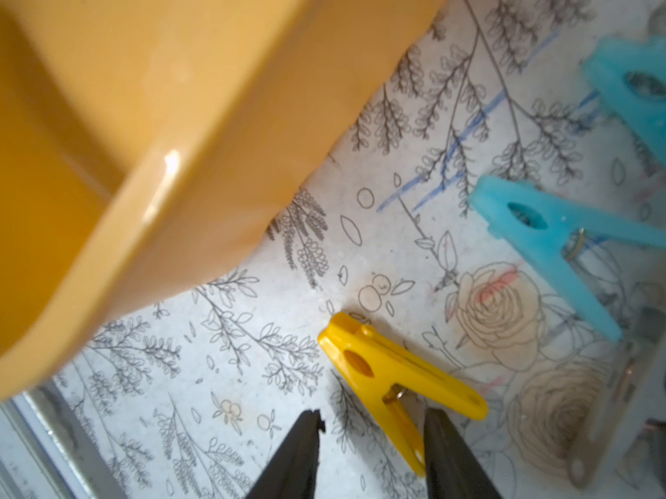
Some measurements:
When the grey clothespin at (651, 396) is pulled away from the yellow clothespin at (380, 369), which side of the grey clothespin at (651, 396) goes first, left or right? Right.
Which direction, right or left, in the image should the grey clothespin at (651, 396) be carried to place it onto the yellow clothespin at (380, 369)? Left.
